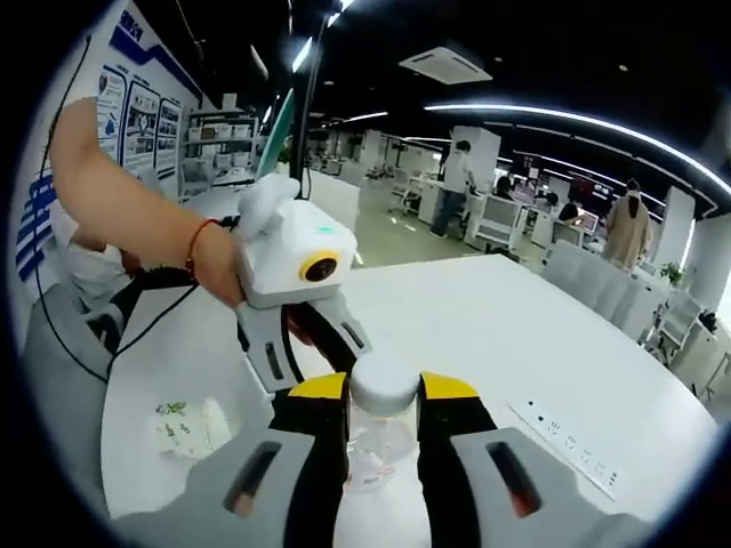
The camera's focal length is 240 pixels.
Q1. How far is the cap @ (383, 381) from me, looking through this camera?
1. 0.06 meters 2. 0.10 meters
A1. 2

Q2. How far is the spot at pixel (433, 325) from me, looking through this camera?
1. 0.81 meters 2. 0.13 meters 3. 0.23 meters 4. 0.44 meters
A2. 4

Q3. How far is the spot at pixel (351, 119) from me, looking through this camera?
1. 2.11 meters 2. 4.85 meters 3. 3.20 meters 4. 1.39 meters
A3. 2

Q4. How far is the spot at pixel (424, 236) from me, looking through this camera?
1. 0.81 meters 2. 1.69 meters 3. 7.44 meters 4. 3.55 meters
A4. 4

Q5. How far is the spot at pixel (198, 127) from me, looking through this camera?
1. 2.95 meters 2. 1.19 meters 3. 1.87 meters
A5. 1

